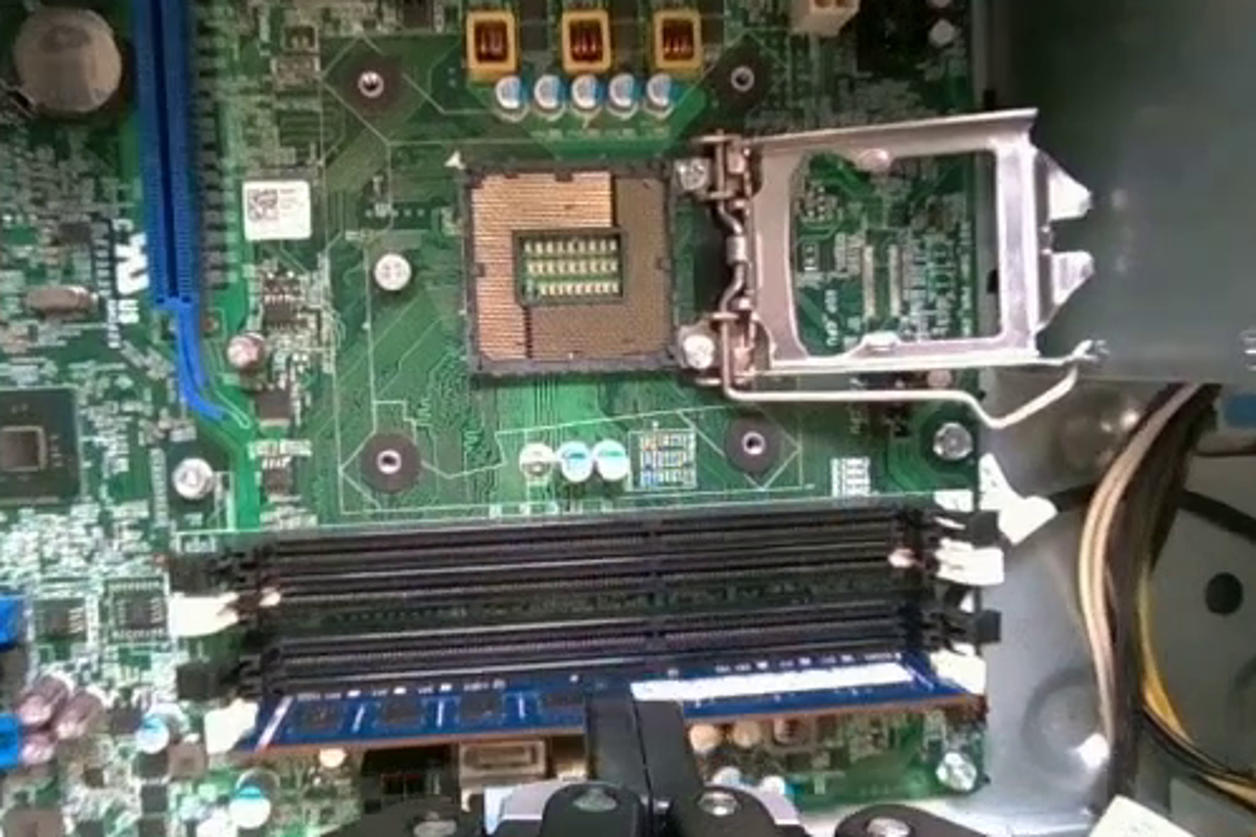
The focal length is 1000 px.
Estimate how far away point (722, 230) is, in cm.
20.2
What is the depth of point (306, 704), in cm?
19.3
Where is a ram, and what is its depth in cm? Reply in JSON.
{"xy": [412, 704], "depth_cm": 19.1}
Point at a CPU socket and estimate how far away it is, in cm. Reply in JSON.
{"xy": [568, 273], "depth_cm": 20.1}
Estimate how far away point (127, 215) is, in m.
0.193
